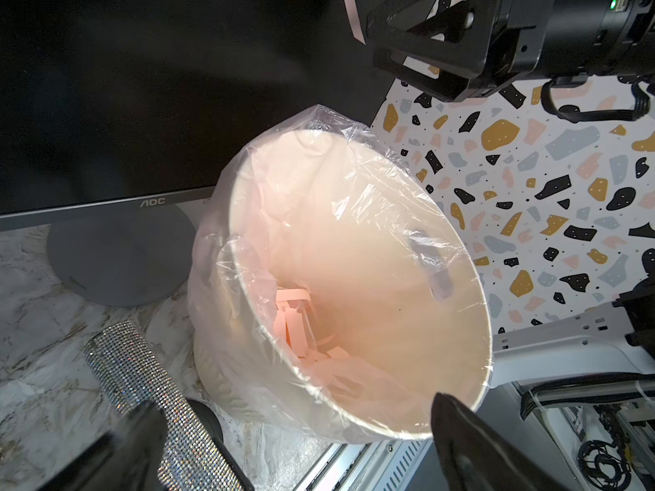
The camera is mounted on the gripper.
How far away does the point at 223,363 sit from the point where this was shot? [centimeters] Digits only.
18
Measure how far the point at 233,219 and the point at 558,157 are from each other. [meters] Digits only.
0.69
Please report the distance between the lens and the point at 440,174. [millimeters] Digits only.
739
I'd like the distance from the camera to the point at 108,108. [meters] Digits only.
0.18
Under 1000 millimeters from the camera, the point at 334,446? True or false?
true
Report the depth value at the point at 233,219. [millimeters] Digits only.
168
